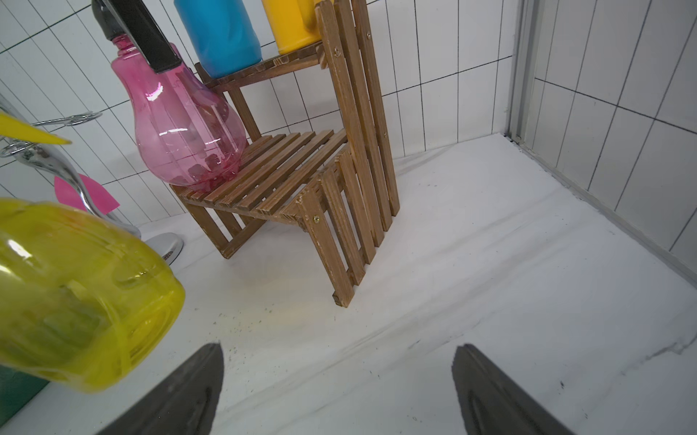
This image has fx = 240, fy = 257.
Question: How far in front of the end effector tip, along its axis, is the yellow watering can at (291,14) in inches?
Answer: Estimated 10.3 inches.

Question: How far in front of the end effector tip, along its axis, is the pink sprayer at (190,129) in inches?
Answer: Estimated 11.4 inches.

Question: Is the pink sprayer at (190,129) on the gripper's right or left side?
Answer: The answer is left.

Question: Move the end effector until it points at the yellow watering can at (291,14) — how far in each direction, sideways and vertical in inches?
Answer: 2.1 inches left and 6.1 inches up, then it's aligned.

Question: In the wrist image, what vertical offset does the pink sprayer at (190,129) have from the end effector's pointing axis in inches?
Answer: I'd say 1.6 inches up.

